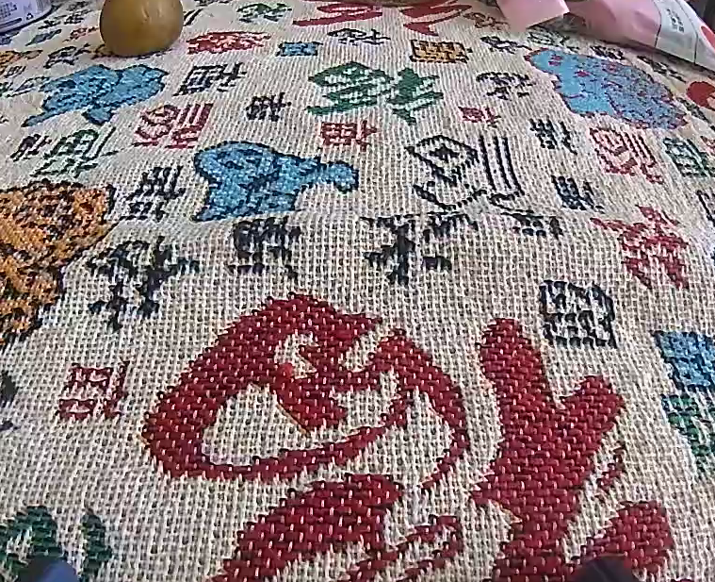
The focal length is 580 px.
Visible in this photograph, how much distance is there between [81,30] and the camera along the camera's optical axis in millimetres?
344

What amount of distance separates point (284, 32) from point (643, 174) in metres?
0.21

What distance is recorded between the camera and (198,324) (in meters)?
0.15

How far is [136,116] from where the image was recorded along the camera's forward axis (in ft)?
0.77

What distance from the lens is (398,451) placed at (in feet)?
0.41

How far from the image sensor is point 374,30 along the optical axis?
32.1 centimetres

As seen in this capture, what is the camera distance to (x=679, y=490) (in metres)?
0.12

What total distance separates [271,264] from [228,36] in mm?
213

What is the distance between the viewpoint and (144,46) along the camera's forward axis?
0.29 metres

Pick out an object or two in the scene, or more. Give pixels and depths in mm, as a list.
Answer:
- greenish-brown fruit (140,17): 274 mm

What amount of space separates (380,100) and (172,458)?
0.600ft

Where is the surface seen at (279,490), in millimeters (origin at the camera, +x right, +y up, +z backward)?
(-16, -42, -116)

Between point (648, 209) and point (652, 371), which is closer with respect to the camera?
point (652, 371)

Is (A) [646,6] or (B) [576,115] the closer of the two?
(B) [576,115]

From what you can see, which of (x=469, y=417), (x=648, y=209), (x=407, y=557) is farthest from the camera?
(x=648, y=209)

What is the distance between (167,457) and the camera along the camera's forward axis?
0.394 ft

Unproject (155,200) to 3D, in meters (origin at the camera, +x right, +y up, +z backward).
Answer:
(-0.069, 0.033, -0.191)
